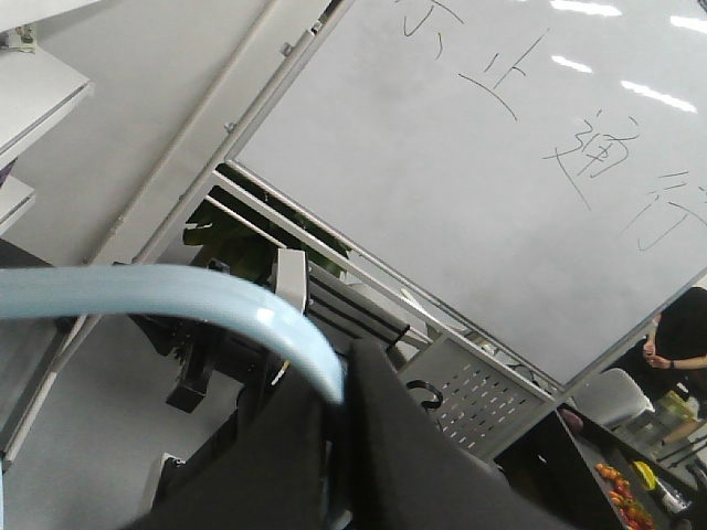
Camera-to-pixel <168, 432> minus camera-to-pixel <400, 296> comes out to 0.2 m.
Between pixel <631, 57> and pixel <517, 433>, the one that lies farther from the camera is pixel <517, 433>.
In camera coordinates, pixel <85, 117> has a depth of 1.5 m.
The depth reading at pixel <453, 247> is 1.4 m.
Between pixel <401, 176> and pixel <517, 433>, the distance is 0.9 m.
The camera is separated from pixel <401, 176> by 1.3 m.
